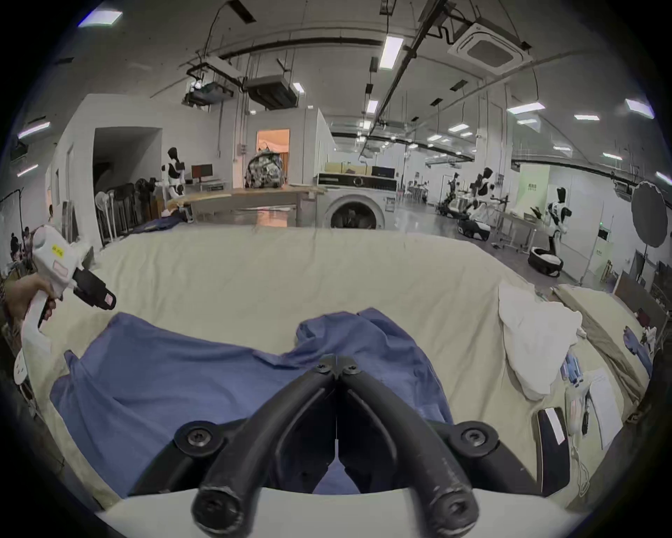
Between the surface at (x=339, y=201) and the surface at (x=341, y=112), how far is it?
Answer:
750.3 cm or so.
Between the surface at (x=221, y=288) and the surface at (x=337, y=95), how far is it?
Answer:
870.2 cm or so.
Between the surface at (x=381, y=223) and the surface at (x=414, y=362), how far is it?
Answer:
132.6 cm or so.
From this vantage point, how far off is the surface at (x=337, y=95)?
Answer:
581.7 cm, roughly.
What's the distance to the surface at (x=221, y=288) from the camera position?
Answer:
42.3 cm, roughly.
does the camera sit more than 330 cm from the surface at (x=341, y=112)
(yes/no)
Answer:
yes
